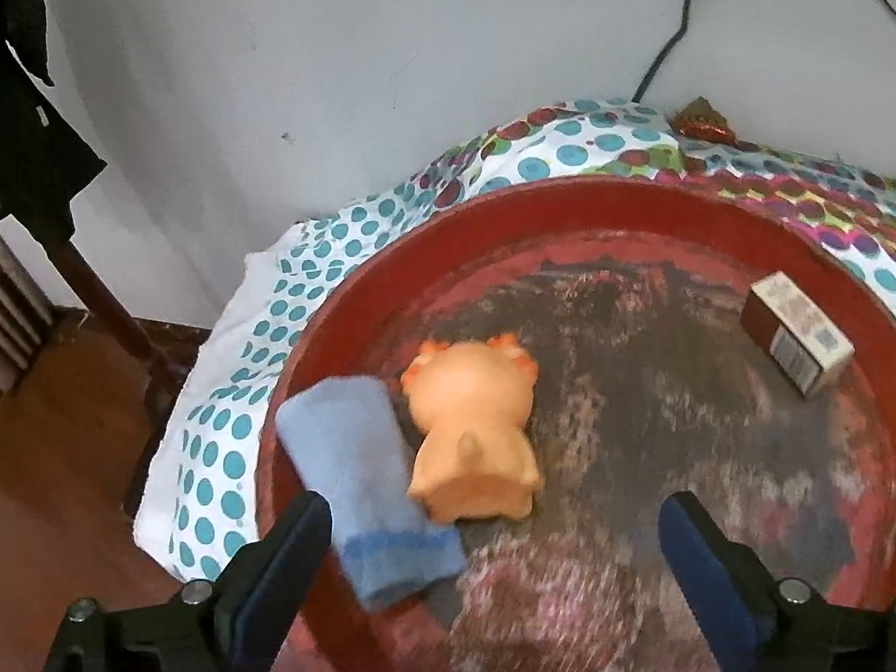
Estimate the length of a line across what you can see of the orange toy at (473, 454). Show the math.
True span ≈ 7.2 cm
Endpoints: (467, 341), (477, 517)
Span in pixels = √((477 - 467)² + (517 - 341)²) = 176 px
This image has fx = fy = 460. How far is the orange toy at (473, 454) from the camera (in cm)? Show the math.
Distance = focal length · true span / span in pixels = 460 · 7.2 / 176 = 18.8 cm
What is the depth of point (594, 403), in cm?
21.8
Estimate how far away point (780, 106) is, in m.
0.326
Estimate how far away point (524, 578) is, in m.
0.173
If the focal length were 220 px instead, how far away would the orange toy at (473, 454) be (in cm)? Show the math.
Distance = focal length · true span / span in pixels = 220 · 7.2 / 176 = 9.0 cm
